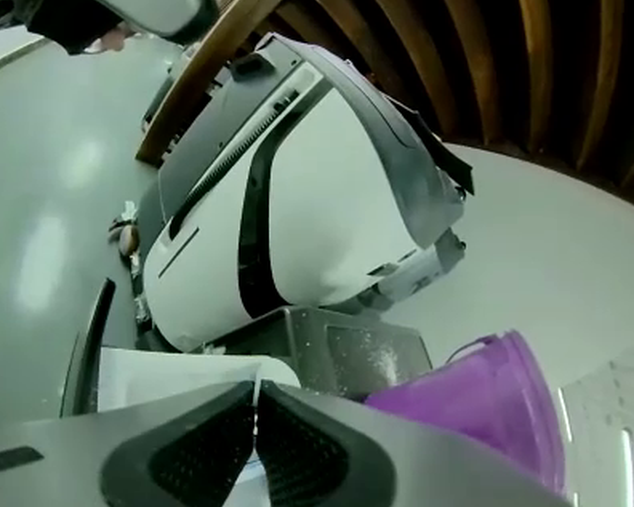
Depth-wise, point (410,336) or point (370,63): which comes first? Point (410,336).
From where this photo was taken, how far away is point (111,223)? 0.814 metres.
how far past point (417,136) is point (228,295), depth-wise 0.074 metres.
